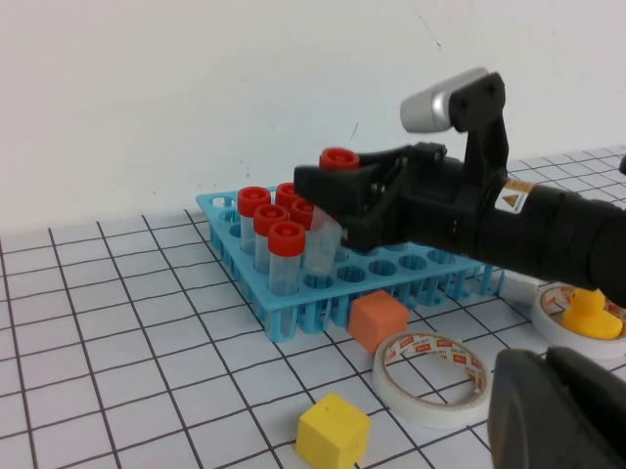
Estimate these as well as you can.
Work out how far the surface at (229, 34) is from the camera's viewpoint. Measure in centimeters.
61.9cm
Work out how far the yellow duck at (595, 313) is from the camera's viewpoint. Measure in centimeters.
53.0cm
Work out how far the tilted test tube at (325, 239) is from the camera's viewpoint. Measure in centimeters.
46.9cm
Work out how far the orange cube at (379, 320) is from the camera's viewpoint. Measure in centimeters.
48.8cm
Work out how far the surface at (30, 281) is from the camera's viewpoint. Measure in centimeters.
54.4cm
